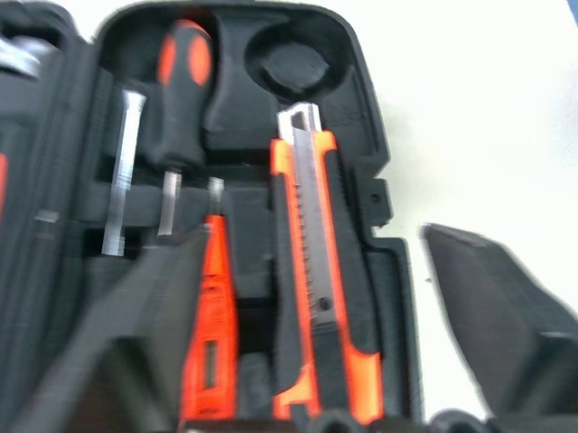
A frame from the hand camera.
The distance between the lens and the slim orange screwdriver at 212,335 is 13 centimetres.
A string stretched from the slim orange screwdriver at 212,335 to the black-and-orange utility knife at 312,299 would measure 4 centimetres.
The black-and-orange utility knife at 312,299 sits 13 centimetres from the camera.
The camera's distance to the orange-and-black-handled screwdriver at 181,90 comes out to 17 centimetres.
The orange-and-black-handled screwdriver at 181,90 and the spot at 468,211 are 16 centimetres apart.
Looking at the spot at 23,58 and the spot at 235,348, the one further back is the spot at 23,58.
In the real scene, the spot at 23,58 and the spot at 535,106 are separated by 28 centimetres, point to point.
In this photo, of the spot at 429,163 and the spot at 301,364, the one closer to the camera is the spot at 301,364.
